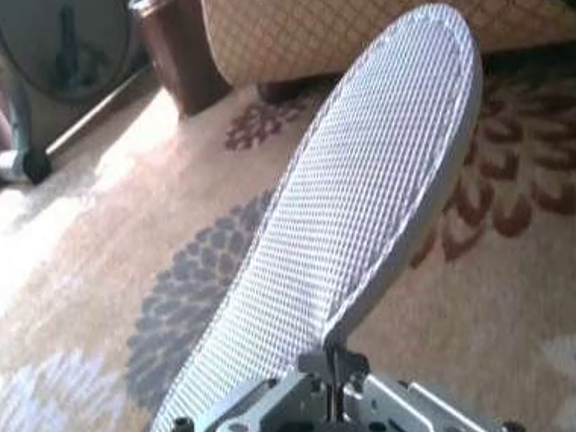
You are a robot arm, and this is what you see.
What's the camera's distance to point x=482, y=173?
Around 64.1 centimeters.
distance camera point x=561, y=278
Estimated at 48.3 centimeters.
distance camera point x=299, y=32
It's 91.2 centimeters away.
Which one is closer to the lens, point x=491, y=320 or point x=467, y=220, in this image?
Pretty sure it's point x=491, y=320.
